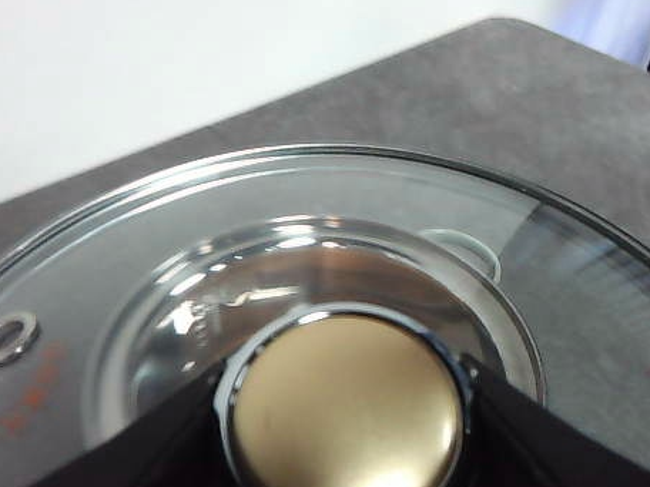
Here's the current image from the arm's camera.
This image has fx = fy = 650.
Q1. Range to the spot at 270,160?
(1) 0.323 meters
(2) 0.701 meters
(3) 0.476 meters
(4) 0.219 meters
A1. 4

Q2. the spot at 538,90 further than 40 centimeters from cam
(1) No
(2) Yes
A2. 2

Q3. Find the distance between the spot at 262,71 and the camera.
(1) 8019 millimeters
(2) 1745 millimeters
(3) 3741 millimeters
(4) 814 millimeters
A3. 4

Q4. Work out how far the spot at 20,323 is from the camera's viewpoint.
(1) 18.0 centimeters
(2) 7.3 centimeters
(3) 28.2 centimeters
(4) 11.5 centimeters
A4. 1

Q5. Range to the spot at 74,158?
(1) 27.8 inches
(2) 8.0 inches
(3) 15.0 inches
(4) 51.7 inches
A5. 1

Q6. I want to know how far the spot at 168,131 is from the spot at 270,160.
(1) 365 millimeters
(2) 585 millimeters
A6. 2

